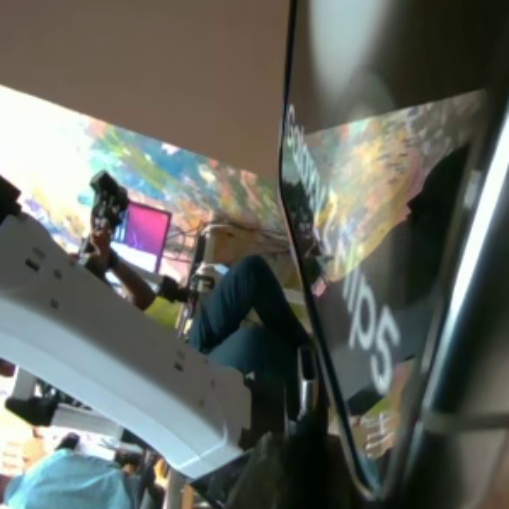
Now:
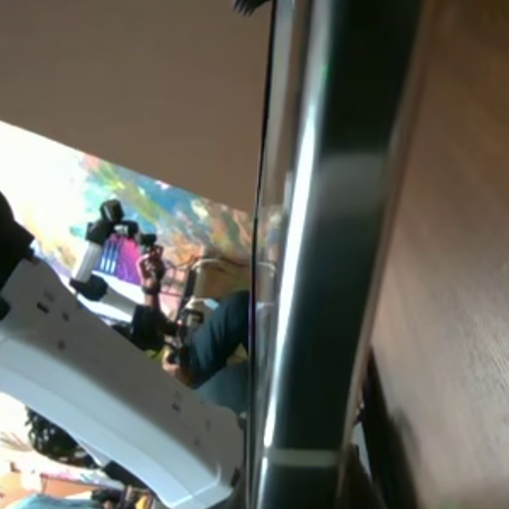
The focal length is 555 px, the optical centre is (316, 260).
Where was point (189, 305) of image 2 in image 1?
[200, 271]
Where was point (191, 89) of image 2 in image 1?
[189, 43]
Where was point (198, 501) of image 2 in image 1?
[206, 462]
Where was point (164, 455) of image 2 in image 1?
[168, 416]
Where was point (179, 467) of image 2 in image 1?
[184, 427]
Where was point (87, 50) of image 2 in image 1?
[79, 4]
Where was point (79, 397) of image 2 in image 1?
[76, 358]
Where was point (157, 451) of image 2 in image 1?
[161, 413]
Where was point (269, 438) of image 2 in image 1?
moved
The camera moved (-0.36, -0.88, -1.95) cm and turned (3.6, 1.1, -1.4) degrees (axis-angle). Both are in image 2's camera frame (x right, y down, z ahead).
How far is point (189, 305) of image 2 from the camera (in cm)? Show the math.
Match in image 1: (200, 271)
Lens distortion: small
Corrected for the turn = (200, 271) rotated by (-3.6, -1.1, 1.4) degrees = (188, 303)
Shift in y = 303 - 305 = -2 px, too small to triangulate
Depth ~ 221.9 cm
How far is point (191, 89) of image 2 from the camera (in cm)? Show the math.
Match in image 1: (189, 43)
Lens distortion: small
Corrected for the turn = (189, 43) rotated by (-3.6, -1.1, 1.4) degrees = (186, 78)
Shift in y = 78 - 89 = -11 px
Pixels from centre = 78 - 260 = -182 px
Depth = (focal length * move down - pixels from centre * move ahead) / shift = (555 * (-0.88) - (-182) * (-1.95)) / (-11) = (-488.4 - 354.9) / (-11) = -843.3 / (-11) = 76.7 cm
